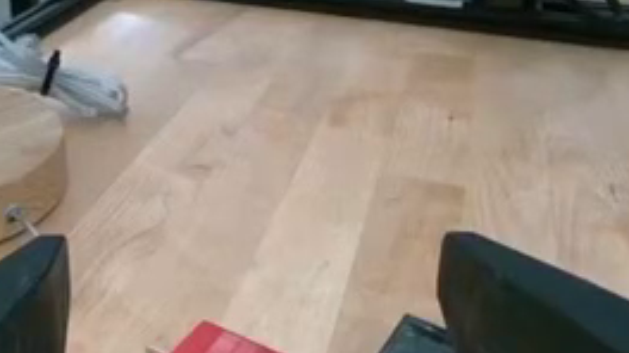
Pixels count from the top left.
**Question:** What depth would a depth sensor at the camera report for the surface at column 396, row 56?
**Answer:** 62.9 cm

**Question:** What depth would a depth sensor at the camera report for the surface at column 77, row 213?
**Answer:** 39.6 cm

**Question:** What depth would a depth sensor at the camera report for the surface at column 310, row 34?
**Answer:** 66.2 cm

